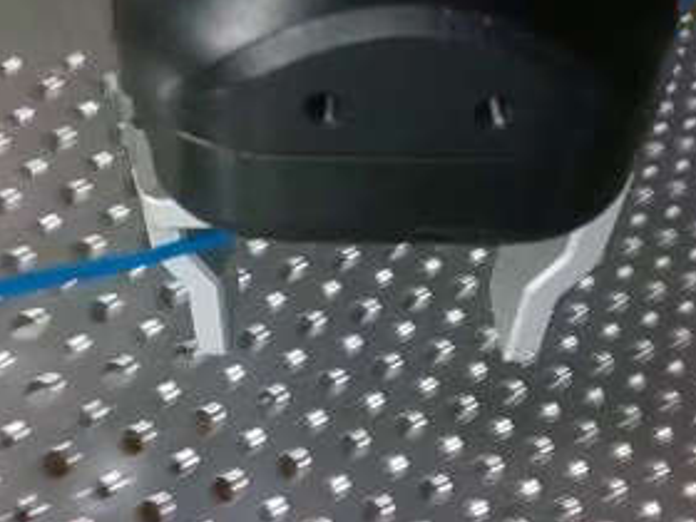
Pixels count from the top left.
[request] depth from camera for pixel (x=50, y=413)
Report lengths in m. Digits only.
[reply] 0.202
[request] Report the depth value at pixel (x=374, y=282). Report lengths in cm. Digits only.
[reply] 25.0
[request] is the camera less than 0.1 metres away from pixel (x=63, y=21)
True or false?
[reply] false
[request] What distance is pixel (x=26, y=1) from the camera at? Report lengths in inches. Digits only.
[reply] 10.1
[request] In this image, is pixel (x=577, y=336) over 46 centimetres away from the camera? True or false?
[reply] false
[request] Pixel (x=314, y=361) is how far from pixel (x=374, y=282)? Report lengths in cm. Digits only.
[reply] 3.6
